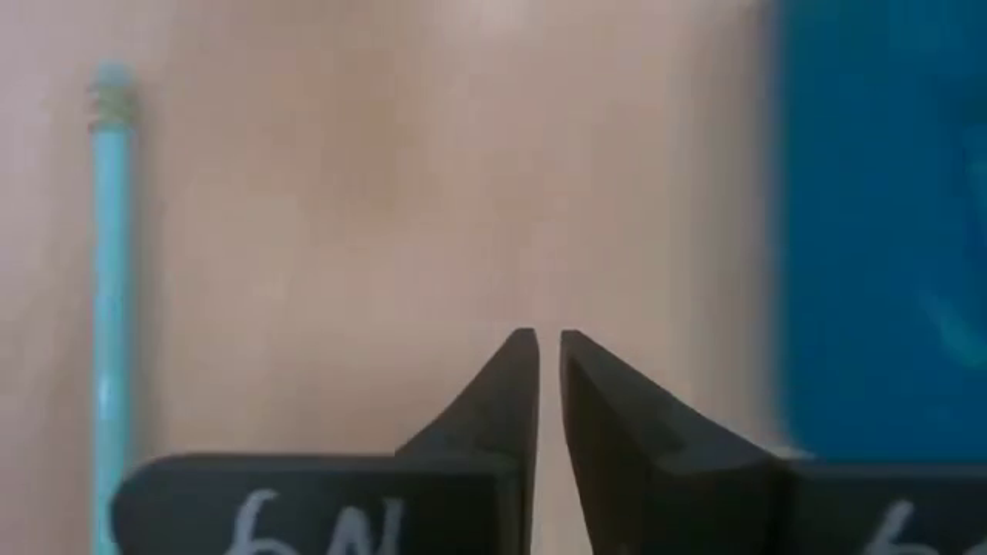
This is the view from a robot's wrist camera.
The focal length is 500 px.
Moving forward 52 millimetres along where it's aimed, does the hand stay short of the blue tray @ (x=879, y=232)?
yes

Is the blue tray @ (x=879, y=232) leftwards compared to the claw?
no

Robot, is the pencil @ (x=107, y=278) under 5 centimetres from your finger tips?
no

